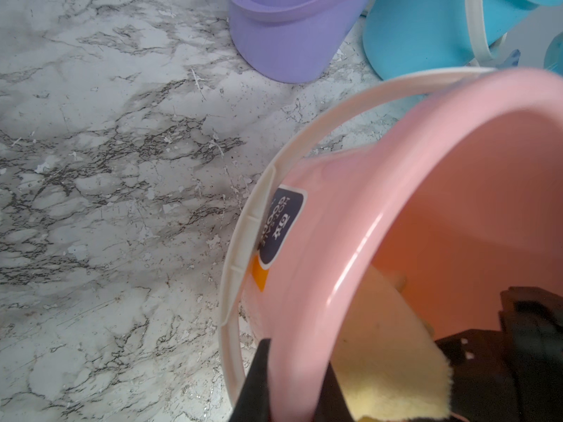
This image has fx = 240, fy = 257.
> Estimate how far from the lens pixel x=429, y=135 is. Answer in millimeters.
Close to 61 millimeters.
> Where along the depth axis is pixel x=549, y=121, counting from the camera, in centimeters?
Approximately 7.8 centimeters.
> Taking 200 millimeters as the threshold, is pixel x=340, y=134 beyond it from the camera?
yep
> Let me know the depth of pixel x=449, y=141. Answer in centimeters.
Roughly 6.2 centimeters.
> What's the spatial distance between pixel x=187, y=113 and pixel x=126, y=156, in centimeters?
That's roughly 8.5 centimeters.
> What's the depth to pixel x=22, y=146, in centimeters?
Somewhere near 24.2 centimeters.
